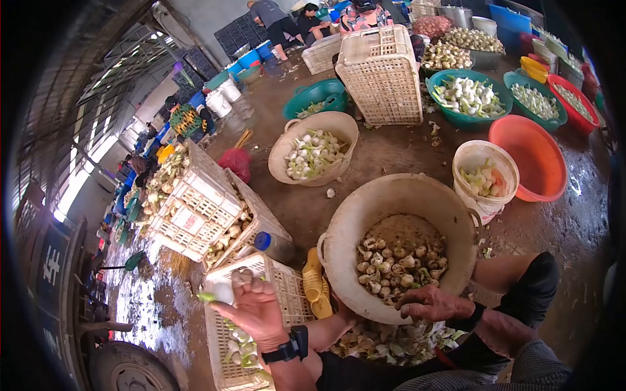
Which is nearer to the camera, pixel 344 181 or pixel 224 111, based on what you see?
pixel 344 181

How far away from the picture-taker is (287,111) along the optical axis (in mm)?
1519

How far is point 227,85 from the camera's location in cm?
281.2

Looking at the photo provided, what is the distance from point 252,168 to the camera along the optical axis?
1469 mm

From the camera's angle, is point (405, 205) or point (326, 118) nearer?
point (405, 205)

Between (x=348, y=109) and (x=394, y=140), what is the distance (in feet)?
2.05

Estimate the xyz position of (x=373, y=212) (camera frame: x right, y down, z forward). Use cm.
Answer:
(23.3, 4.6, 83.3)

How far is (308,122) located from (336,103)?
0.23 m

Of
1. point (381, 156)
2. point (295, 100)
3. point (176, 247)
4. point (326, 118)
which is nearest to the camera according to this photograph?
point (176, 247)

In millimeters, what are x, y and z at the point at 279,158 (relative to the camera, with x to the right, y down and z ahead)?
(-241, -269, 1188)

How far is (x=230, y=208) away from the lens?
730 millimetres

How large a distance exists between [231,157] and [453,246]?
4.184 feet

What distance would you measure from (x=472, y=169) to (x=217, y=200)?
1.03m

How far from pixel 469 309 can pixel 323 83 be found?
1.73 metres

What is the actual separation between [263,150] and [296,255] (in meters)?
1.11

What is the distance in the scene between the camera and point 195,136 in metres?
2.11

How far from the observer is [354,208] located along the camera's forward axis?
2.554ft

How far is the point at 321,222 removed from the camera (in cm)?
97.2

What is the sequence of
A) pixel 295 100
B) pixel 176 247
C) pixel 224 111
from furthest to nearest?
pixel 224 111 > pixel 295 100 > pixel 176 247

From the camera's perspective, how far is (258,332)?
0.28 m

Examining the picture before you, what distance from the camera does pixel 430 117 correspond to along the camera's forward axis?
1007 millimetres

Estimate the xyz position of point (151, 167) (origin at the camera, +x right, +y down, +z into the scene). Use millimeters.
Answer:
(-4832, -1004, 4186)

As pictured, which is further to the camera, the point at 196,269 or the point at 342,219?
the point at 196,269
